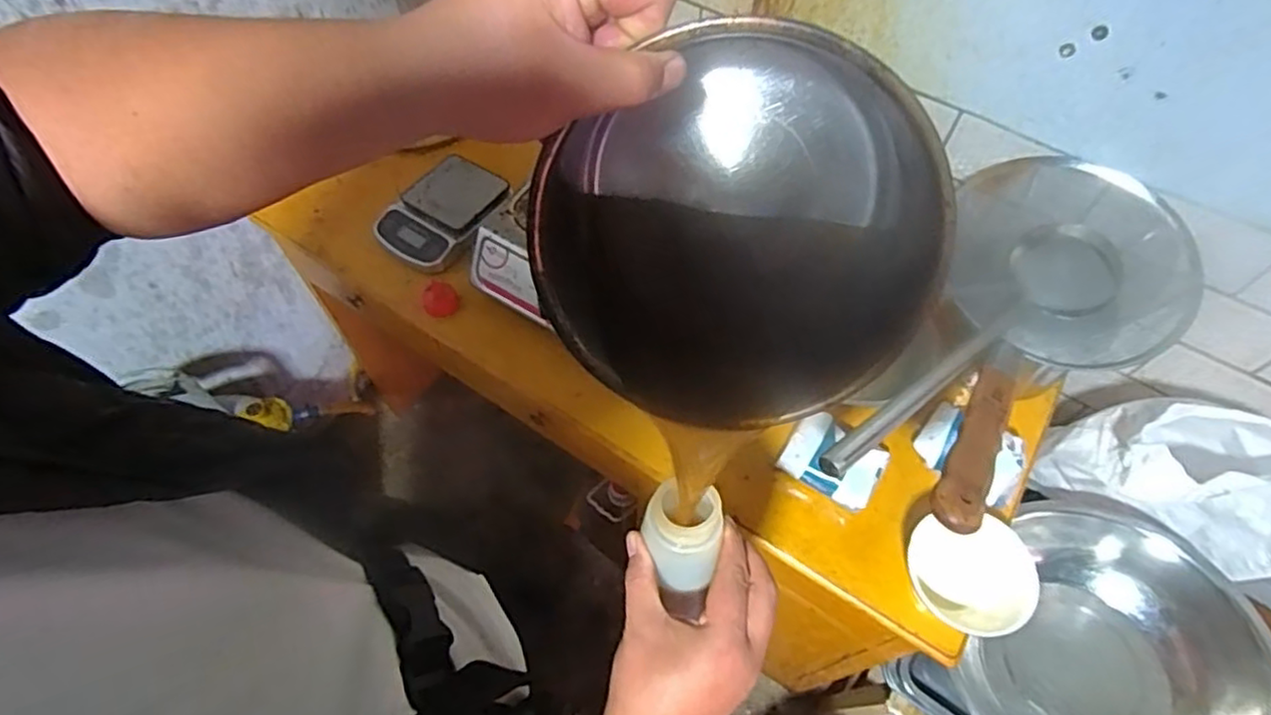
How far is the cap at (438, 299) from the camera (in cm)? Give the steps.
Endpoints: (420, 299), (459, 299)
Actual span ≈ 5.5 cm
Span in pixels = 459 - 420 = 39 px
Focal length ≈ 660 px
Depth = focal length * actual span / span in pixels = 660 * 5.5 / 39 = 93.1 cm
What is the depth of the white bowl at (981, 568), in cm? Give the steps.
Endpoints: (909, 573), (1038, 574)
Actual span ≈ 14.3 cm
Span in pixels = sqrt((1038 - 909)^2 + (574 - 573)^2) = 129 px
Depth = focal length * actual span / span in pixels = 660 * 14.3 / 129 = 73.2 cm
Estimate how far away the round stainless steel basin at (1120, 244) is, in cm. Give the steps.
Endpoints: (950, 264), (1203, 266)
Actual span ≈ 32.0 cm
Span in pixels = sqrt((1203 - 950)^2 + (266 - 264)^2) = 253 px
Depth = focal length * actual span / span in pixels = 660 * 32.0 / 253 = 83.5 cm
